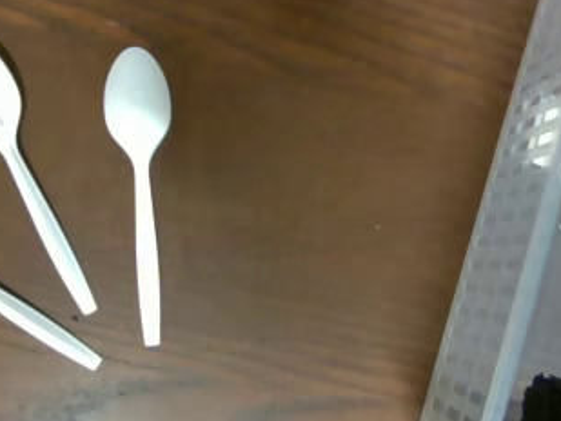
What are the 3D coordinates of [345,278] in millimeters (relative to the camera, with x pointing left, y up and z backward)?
(-37, -39, -346)

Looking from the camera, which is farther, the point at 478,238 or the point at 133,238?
the point at 478,238

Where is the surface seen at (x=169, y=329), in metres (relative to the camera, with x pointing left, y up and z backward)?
(0.062, -0.066, -0.327)

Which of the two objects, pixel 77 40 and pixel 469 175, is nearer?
pixel 77 40

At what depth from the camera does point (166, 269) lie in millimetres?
329

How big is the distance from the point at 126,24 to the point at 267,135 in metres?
0.104

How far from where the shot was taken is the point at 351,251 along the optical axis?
0.348 meters

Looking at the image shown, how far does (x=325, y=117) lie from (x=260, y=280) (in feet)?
0.339

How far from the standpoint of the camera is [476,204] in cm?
36.3

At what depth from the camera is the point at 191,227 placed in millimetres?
333

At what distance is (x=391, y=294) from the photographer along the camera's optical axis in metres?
0.350

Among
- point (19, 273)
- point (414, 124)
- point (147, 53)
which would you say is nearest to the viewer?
point (19, 273)

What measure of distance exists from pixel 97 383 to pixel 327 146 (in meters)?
0.187

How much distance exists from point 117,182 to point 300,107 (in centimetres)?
11.5

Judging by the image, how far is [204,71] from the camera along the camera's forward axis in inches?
13.40

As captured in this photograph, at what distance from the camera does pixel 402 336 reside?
1.145 ft

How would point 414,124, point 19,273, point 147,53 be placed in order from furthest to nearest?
point 414,124 > point 147,53 > point 19,273

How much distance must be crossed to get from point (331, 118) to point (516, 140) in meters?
0.104

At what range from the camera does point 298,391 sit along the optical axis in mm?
336

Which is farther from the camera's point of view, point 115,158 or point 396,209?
point 396,209

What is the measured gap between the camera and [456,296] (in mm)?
350

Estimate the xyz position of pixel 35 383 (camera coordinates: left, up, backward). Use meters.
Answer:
(0.133, -0.094, -0.312)

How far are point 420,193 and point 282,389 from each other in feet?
0.459
